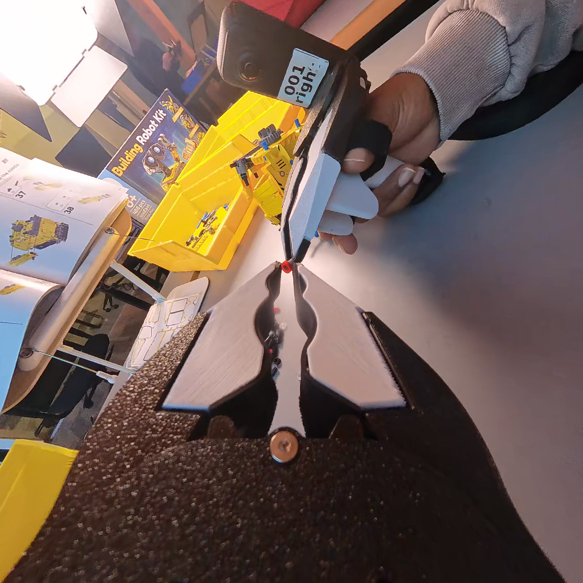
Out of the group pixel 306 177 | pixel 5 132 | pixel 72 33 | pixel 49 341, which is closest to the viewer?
pixel 306 177

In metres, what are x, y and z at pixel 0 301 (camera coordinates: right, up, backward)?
(-0.314, -0.011, -0.263)

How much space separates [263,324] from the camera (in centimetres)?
9.7

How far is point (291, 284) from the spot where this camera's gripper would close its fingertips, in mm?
153

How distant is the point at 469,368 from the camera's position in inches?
6.09

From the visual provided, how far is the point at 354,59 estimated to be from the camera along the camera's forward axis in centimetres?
17.2

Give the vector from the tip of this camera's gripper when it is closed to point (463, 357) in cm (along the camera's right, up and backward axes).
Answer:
(11.2, -5.8, -0.7)

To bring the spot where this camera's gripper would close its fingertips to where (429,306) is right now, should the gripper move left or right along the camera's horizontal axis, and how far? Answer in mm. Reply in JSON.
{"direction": "right", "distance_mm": 106}

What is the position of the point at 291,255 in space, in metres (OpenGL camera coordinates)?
(0.000, 0.024, -0.164)

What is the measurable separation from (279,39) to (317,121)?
0.060 metres

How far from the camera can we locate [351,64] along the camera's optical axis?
16.0cm

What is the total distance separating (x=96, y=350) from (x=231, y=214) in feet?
6.100

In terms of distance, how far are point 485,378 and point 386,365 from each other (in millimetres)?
118

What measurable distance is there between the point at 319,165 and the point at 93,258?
1.159ft

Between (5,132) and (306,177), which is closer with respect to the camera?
(306,177)

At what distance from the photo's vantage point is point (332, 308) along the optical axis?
3.91 inches

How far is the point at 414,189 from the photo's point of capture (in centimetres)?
20.7

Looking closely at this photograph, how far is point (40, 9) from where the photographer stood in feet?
1.348

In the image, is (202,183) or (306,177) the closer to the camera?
(306,177)

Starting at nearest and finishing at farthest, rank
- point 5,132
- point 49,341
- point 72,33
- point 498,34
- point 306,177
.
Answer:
point 306,177 → point 498,34 → point 49,341 → point 72,33 → point 5,132

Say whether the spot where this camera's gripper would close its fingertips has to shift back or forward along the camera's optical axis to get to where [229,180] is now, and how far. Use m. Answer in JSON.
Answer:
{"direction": "forward", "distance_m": 0.353}

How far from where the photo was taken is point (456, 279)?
0.185 metres

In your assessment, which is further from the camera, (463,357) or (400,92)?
(400,92)

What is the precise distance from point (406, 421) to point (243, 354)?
0.049 m

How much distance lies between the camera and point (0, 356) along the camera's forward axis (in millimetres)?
254

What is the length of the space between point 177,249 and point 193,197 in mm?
297

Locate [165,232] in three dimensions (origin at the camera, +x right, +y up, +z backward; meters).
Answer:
(-0.311, 0.145, -0.602)
